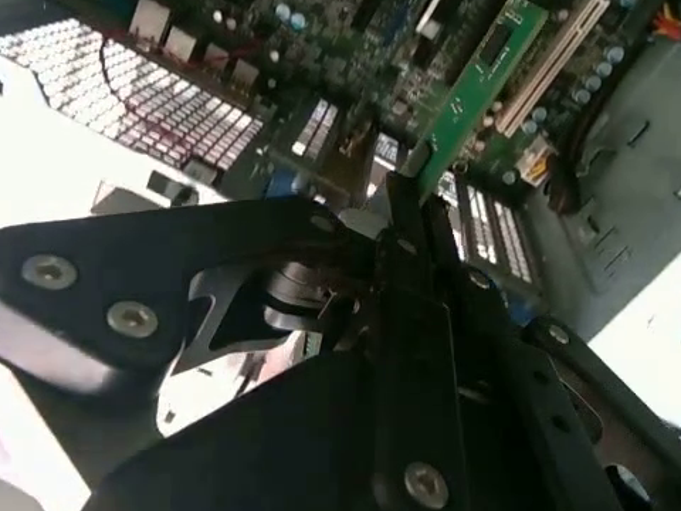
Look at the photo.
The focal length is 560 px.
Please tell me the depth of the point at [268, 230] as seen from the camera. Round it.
11 centimetres
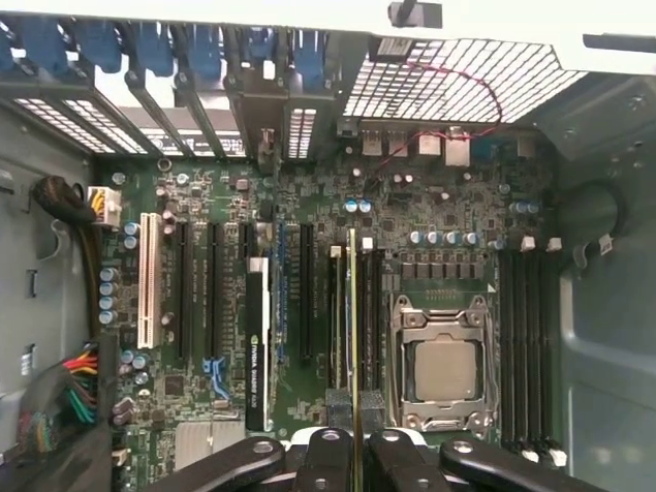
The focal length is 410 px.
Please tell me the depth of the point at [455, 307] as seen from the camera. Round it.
29 centimetres
